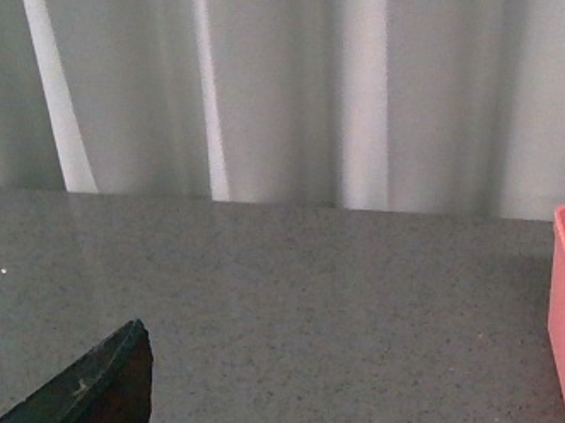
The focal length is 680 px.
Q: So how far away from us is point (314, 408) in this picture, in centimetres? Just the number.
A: 46.4
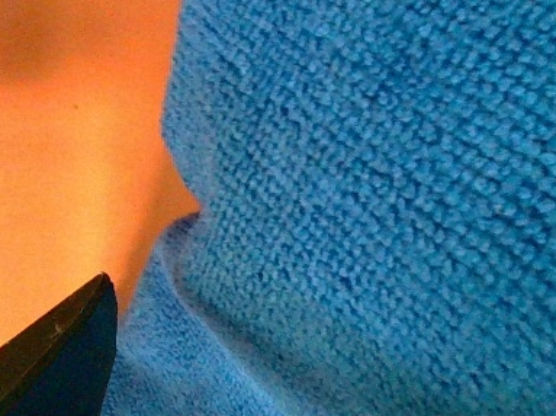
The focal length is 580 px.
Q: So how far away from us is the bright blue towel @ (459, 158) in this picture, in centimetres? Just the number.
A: 6.6
